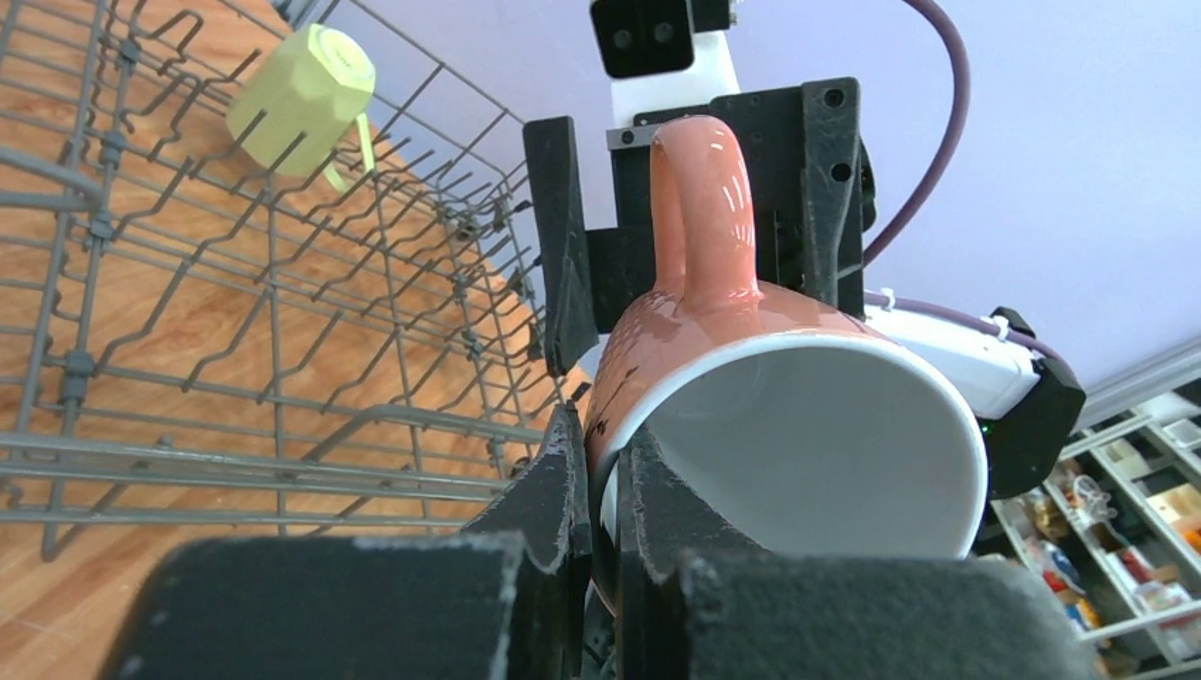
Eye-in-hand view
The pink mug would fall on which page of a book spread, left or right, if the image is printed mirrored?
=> left
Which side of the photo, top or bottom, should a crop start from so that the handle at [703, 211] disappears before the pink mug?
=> top
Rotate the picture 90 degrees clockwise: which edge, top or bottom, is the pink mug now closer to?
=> bottom
